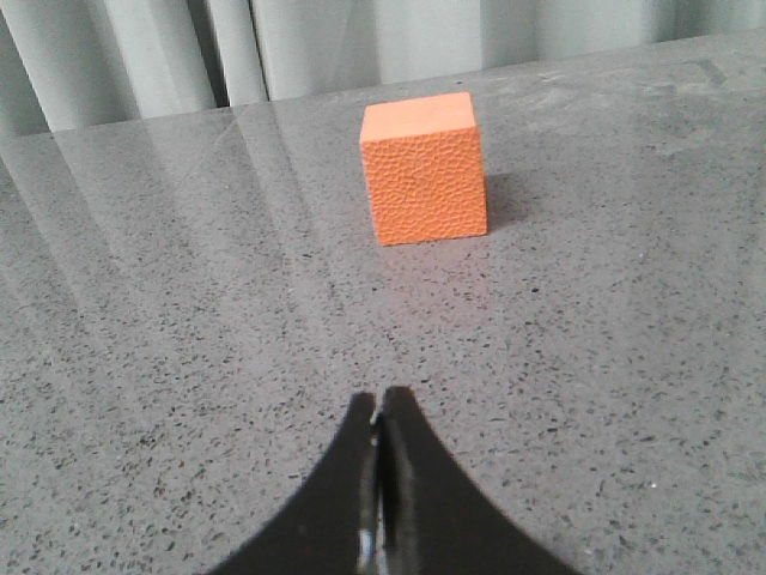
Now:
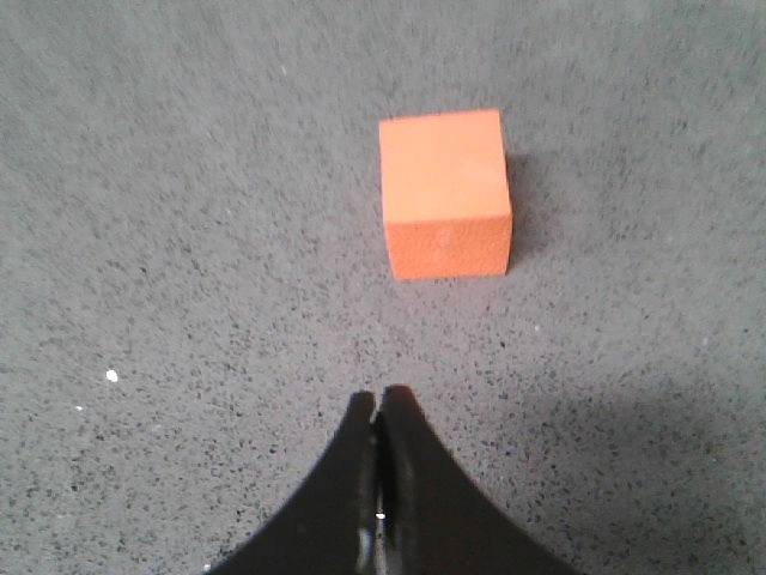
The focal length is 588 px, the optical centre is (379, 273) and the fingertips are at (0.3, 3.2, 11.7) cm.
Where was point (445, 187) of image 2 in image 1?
[418, 123]
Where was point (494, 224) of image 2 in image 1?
[463, 145]
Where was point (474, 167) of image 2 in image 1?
[444, 112]
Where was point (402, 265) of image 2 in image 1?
[382, 215]
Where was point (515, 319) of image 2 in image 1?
[496, 259]
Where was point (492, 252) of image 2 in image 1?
[468, 197]
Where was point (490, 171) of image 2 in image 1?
[458, 112]
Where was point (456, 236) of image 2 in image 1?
[429, 165]
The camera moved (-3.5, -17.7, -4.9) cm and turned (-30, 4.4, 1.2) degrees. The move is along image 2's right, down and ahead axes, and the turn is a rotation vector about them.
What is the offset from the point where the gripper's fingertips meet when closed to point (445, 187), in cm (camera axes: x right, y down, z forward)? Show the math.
Same point in image 1: (418, 123)
Lens distortion: small
Without the rotation = (418, 123) rotated by (30, -4.4, -1.2) degrees = (369, -301)
Shift in y = -301 - 187 = -488 px
Pixels from centre = -301 - 273 = -574 px
Depth = (focal length * move down - pixels from centre * move ahead) / shift = (588 * (-17.7) - (-574) * (-4.9)) / (-488) = (-10407.6 - 2812.6) / (-488) = -13220.2 / (-488) = 27.1 cm
Right of the camera = (x - centre x) * depth / focal length = (445 - 379) * 27.1 / 588 = 3.0 cm
Down from the camera = (y - centre y) * depth / focal length = (187 - 273) * 27.1 / 588 = -4.0 cm
Offset = (right, down, depth) - fingertips = (3.0, -4.0, 27.1) - (0.3, 3.2, 11.7) = (2.7, -7.2, 15.4) cm
Between the fingers? no
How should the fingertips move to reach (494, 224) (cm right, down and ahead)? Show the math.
Same point in image 1: (463, 145)
Lens distortion: small
Without the rotation = (463, 145) rotated by (30, -4.4, -1.2) degrees = (428, -260)
Shift in y = -260 - 224 = -484 px
Pixels from centre = -260 - 273 = -533 px
Depth = (focal length * move down - pixels from centre * move ahead) / shift = (588 * (-17.7) - (-533) * (-4.9)) / (-484) = (-10407.6 - 2611.7) / (-484) = -13019.3 / (-484) = 26.9 cm
Right of the camera = (x - centre x) * depth / focal length = (494 - 379) * 26.9 / 588 = 5.3 cm
Down from the camera = (y - centre y) * depth / focal length = (224 - 273) * 26.9 / 588 = -2.2 cm
Offset = (right, down, depth) - fingertips = (5.3, -2.2, 26.9) - (0.3, 3.2, 11.7) = (5.0, -5.4, 15.2) cm
Between the fingers? no
